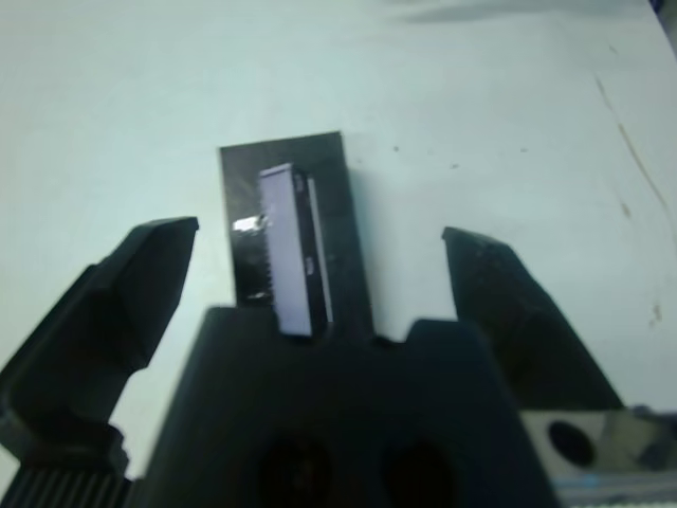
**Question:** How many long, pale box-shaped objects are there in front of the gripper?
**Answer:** One

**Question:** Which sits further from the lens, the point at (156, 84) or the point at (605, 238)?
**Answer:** point at (156, 84)

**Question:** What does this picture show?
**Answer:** A dark gripper is positioned over a black rectangular object with a narrow white and black box on it, all against a pale surface.

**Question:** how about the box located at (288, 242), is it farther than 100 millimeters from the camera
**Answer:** yep

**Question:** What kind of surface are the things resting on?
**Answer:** A white, slightly marked flat surface

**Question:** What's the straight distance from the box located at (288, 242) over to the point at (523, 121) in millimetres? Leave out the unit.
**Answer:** 141

